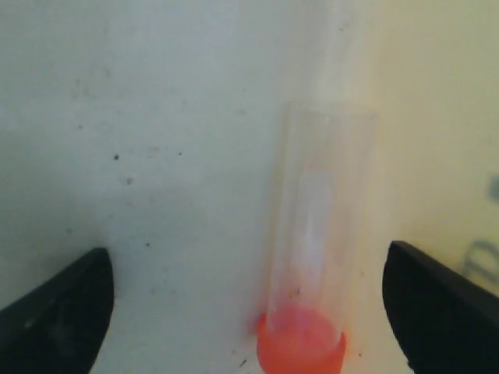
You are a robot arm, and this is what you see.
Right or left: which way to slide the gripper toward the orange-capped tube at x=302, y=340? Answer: right
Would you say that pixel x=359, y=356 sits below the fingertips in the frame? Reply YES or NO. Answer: YES
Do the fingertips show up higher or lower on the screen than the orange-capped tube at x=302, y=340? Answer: higher
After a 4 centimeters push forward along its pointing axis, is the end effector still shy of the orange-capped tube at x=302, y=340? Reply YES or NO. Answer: NO
